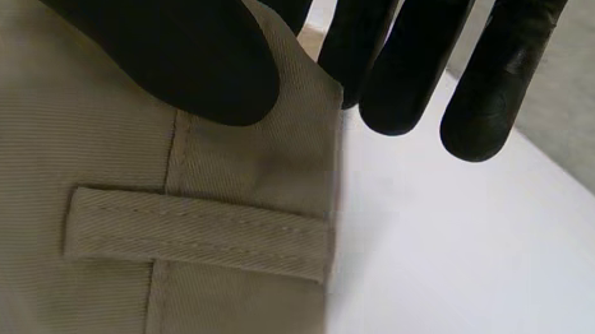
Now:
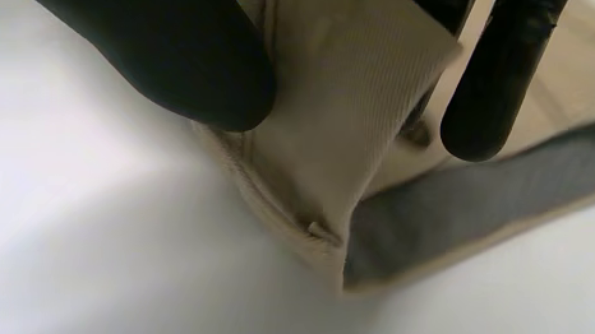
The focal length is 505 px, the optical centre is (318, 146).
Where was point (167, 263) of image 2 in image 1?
out of view
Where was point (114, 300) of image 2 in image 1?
out of view
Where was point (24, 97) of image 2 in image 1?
out of view
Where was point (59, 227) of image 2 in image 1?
out of view
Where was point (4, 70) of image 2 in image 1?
out of view
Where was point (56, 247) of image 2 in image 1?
out of view
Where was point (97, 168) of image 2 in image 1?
out of view
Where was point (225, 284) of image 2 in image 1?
out of view
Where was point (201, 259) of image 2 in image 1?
out of view
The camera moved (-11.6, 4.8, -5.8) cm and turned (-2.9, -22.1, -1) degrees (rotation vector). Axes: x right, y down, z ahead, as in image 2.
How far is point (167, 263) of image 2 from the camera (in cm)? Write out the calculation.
Match in image 1: out of view, so can't triangulate
Depth ≈ 19.1 cm
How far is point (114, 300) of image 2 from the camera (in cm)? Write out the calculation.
Match in image 1: out of view, so can't triangulate
Depth ≈ 17.9 cm
